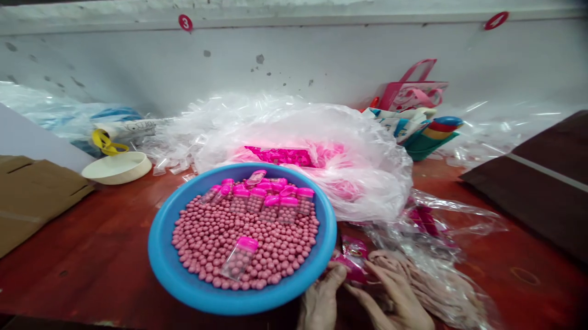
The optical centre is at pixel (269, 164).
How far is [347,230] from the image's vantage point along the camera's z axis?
34.0 centimetres

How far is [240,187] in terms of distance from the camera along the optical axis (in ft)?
1.225

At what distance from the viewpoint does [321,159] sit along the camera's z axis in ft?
1.311

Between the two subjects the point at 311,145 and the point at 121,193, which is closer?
the point at 311,145

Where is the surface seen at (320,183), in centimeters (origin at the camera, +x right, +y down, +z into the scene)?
(12.0, 6.0, 33.9)

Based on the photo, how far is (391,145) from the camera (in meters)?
0.322

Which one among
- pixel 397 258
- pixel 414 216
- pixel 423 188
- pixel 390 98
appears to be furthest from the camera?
pixel 390 98

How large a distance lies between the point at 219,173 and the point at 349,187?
314mm

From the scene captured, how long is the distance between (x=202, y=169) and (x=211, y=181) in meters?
0.089

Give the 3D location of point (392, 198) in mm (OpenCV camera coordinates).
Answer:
(223, 84, 263)

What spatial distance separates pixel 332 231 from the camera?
0.250 meters

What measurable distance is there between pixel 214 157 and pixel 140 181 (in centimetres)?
29.8

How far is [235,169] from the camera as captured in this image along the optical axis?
384 millimetres

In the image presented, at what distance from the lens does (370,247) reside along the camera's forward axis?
1.024ft

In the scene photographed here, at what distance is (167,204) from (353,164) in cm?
43.4

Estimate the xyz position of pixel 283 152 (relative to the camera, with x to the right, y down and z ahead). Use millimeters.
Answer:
(49, -55, 523)

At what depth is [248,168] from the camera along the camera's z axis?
15.33 inches

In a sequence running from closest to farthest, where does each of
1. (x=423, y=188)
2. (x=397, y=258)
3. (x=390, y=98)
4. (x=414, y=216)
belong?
1. (x=397, y=258)
2. (x=414, y=216)
3. (x=423, y=188)
4. (x=390, y=98)

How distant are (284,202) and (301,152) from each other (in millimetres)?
261

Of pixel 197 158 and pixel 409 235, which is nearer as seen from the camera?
pixel 409 235

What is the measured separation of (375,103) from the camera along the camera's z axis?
2.195ft

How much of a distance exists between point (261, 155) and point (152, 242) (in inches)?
13.79

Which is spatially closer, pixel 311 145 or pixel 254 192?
pixel 254 192
